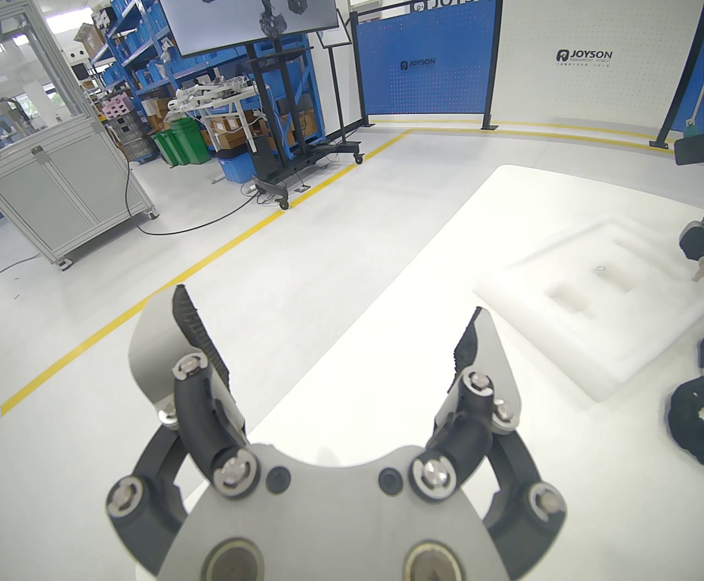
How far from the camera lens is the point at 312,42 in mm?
2453

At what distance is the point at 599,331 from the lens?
0.287 m

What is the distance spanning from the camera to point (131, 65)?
3.390 metres

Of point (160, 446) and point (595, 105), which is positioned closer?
point (160, 446)

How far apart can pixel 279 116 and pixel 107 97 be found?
3.345 m

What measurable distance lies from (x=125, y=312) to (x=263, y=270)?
0.839 meters

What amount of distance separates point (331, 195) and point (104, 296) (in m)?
1.746

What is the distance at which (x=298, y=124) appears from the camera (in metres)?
2.314

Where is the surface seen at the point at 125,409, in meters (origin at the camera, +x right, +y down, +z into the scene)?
(-0.875, 0.471, 1.047)

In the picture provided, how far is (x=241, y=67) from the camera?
2627 millimetres

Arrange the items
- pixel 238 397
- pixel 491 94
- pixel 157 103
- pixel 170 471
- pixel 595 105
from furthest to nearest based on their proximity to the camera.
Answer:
pixel 157 103 > pixel 491 94 > pixel 595 105 > pixel 238 397 > pixel 170 471

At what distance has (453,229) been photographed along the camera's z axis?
508mm

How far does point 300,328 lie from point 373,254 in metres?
0.605

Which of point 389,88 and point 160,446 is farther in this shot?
point 389,88

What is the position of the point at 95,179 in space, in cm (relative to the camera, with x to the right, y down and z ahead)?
(-191.7, -92.3, 197.7)

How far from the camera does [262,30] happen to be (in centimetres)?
165.2

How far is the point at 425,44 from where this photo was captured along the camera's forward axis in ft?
8.106

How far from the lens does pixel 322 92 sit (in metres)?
2.788

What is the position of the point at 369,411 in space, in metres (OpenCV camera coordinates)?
(0.037, 0.130, 0.293)

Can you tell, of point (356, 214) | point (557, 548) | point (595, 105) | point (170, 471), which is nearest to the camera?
point (170, 471)

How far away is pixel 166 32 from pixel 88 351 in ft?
11.304

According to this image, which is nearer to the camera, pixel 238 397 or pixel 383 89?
pixel 238 397

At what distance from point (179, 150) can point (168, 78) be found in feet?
2.809
